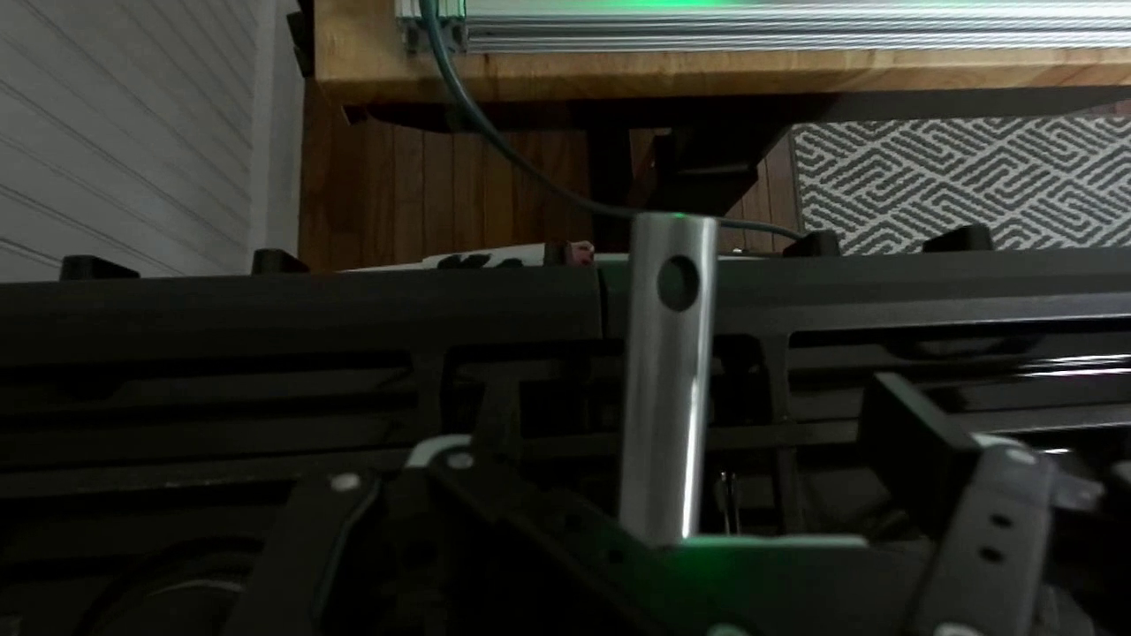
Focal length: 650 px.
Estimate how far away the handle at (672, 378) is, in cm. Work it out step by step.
Physical size ≈ 2.2 cm
Endpoints: (625, 376), (708, 380)
Apparent size = √((708 − 625)² + (380 − 376)²) = 83 px
Distance from the camera = focal length × physical size / apparent size = 650 × 2.2 / 83 = 17.2 cm
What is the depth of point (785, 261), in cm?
29.1
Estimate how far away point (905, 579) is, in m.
0.09
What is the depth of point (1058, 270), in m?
0.30
